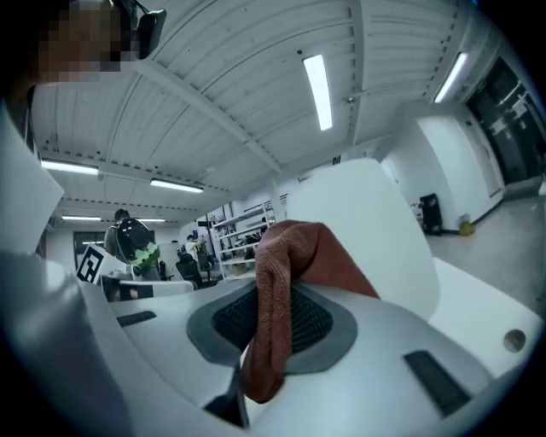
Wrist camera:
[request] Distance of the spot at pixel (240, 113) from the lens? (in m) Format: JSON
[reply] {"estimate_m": 1.59}
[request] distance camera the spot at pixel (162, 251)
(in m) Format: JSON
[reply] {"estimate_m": 4.37}
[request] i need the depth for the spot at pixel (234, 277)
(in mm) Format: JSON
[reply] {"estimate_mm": 3539}
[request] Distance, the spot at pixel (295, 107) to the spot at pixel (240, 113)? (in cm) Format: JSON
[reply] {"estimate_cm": 88}
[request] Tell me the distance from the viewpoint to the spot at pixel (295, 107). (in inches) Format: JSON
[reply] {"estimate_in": 66}
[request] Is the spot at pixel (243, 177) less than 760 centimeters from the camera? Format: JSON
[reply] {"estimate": true}
